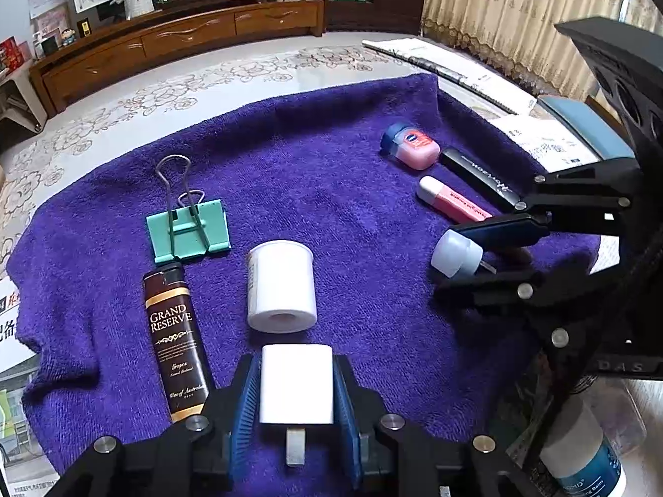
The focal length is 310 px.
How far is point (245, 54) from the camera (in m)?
1.358
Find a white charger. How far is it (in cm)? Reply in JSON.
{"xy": [296, 388], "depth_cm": 10.0}
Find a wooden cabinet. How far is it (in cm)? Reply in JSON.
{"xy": [178, 45], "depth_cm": 127.4}
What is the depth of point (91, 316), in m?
0.138
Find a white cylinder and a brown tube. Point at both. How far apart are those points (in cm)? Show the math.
White cylinder: pixel (281, 286), depth ≈ 11.9 cm
Brown tube: pixel (175, 340), depth ≈ 12.5 cm
Offset in the image plane ≈ 5.2 cm
Depth offset = 12.5 - 11.9 = 0.6 cm
Total distance = √(offset in the image plane² + depth offset²) = √(5.2² + 0.6²) = 5.2 cm
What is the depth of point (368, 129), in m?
0.218
